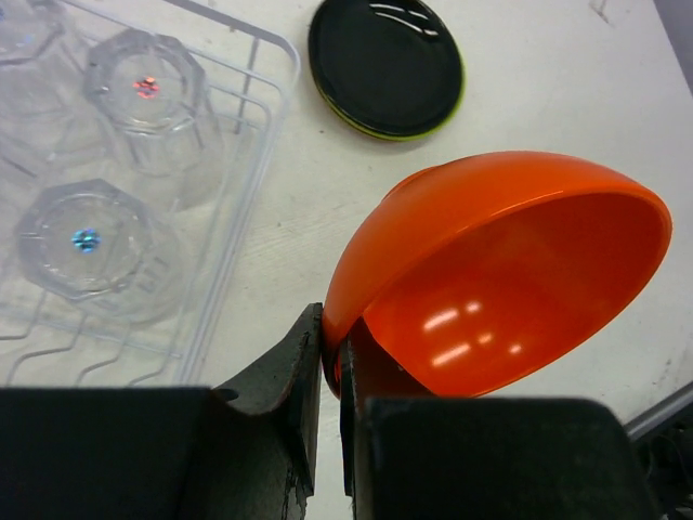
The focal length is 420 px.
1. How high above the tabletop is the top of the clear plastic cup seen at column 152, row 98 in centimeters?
11.1 cm
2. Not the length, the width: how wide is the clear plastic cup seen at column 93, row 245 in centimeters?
6.2 cm
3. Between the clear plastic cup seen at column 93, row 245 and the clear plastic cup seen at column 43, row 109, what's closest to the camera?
The clear plastic cup seen at column 93, row 245
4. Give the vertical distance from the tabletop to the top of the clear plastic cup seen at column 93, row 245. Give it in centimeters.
11.2 cm
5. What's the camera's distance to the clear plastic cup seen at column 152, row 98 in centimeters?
23.7 cm
